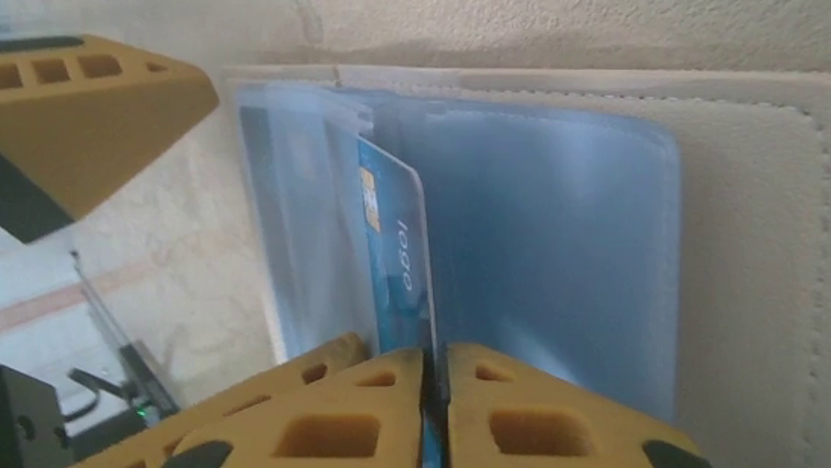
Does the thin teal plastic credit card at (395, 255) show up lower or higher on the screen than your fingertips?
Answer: higher
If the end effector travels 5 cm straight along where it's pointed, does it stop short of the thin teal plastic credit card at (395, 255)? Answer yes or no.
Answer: no
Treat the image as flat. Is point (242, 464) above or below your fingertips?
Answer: below
